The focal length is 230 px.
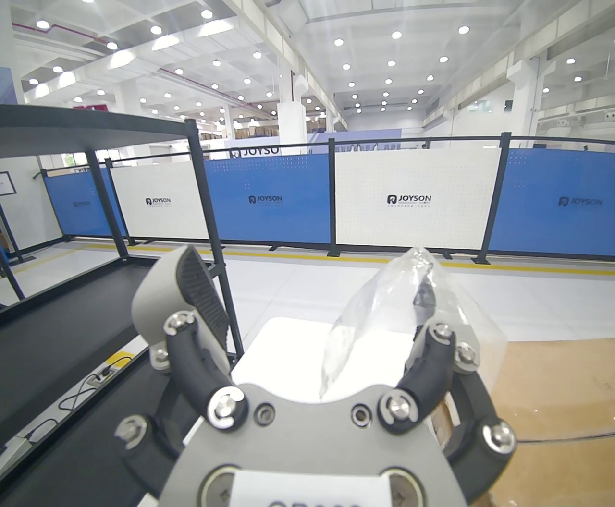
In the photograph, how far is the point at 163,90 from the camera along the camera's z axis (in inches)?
173.15

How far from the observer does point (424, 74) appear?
4539 millimetres

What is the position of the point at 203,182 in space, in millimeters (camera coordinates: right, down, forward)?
(-263, -175, 549)

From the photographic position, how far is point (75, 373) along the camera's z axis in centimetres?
30.6

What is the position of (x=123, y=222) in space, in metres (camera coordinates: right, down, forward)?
(-2.611, -0.435, 3.054)

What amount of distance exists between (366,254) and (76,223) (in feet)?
13.444

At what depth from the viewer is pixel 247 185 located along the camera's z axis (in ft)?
8.237

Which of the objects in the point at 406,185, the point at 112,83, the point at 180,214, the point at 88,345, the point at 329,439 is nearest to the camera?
the point at 329,439

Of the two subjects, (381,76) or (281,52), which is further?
(381,76)

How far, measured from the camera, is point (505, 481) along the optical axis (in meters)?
0.132

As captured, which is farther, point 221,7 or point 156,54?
point 156,54

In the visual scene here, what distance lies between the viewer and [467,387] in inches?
2.86

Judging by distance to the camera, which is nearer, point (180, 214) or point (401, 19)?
point (180, 214)

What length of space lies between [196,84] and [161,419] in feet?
19.457

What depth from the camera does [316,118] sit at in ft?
16.017

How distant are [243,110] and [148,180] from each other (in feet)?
9.659

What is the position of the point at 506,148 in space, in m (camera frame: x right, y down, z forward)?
(1.671, -0.909, 1.870)

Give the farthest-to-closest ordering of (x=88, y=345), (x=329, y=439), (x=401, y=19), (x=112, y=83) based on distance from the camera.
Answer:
(x=112, y=83) → (x=401, y=19) → (x=88, y=345) → (x=329, y=439)

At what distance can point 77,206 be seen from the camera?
3009 millimetres

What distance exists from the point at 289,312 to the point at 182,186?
210.3 centimetres

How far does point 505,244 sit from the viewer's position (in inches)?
85.65

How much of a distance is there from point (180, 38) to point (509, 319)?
17.429ft

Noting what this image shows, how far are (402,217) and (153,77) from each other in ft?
17.119
